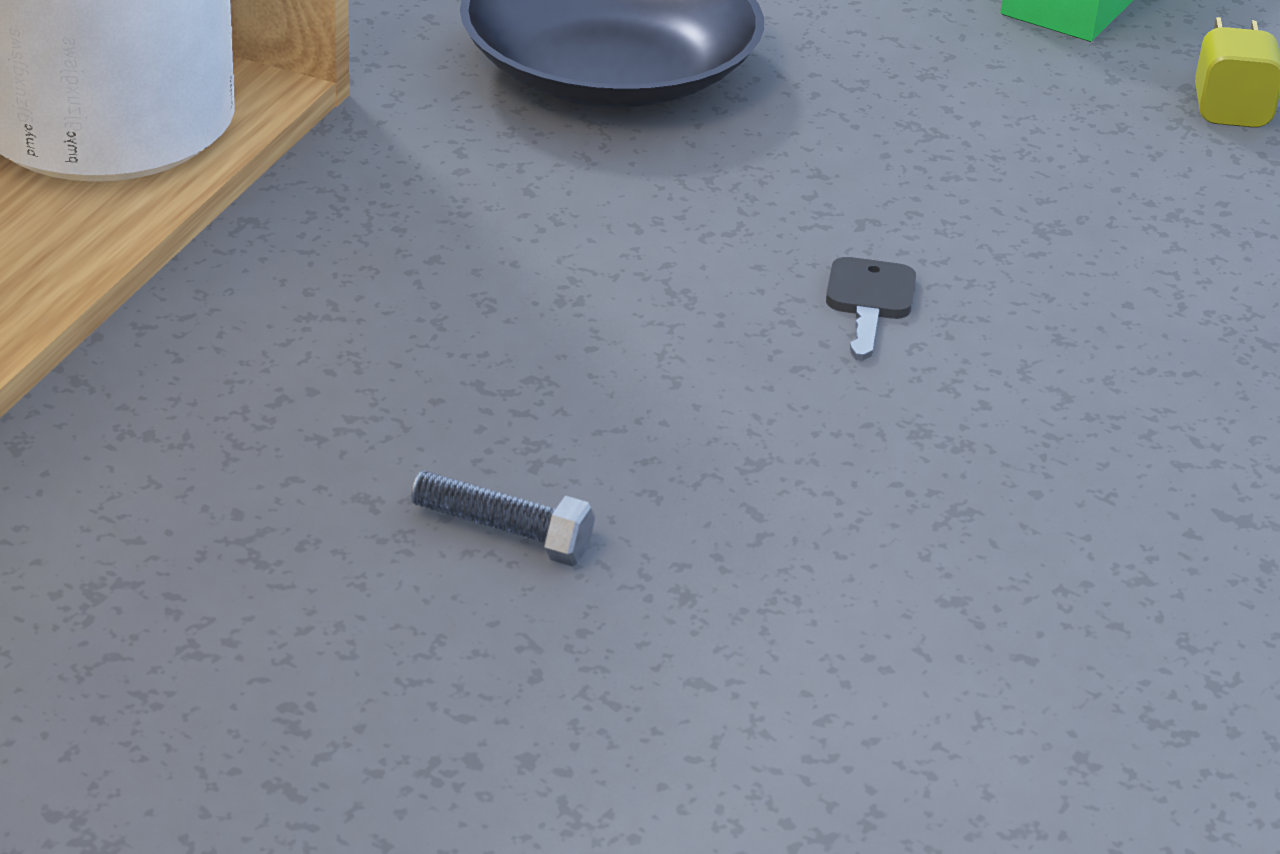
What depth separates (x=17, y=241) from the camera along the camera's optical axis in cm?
80.6

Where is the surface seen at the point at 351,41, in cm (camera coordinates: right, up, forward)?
(-10.2, 13.7, 93.7)

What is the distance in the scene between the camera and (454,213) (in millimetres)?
849

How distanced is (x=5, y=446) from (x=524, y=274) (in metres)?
0.173

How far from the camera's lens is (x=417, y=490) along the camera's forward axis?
0.717 metres

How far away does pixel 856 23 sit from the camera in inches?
38.16

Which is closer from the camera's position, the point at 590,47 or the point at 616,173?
the point at 616,173

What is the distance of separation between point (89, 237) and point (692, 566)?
0.228 meters

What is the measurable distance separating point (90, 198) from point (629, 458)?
0.203 m

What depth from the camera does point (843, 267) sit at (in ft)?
2.721

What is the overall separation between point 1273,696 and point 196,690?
10.84 inches

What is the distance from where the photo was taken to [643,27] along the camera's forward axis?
94.9cm

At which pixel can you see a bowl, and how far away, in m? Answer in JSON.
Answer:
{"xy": [615, 45], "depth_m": 0.937}

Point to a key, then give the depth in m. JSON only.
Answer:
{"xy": [870, 295], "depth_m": 0.817}

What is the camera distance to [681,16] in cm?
94.9

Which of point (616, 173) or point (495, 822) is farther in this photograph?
point (616, 173)

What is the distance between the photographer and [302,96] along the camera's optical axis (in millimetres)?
886

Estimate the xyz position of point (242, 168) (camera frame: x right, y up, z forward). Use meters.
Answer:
(-0.127, 0.083, 0.847)

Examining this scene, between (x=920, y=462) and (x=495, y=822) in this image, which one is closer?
(x=495, y=822)
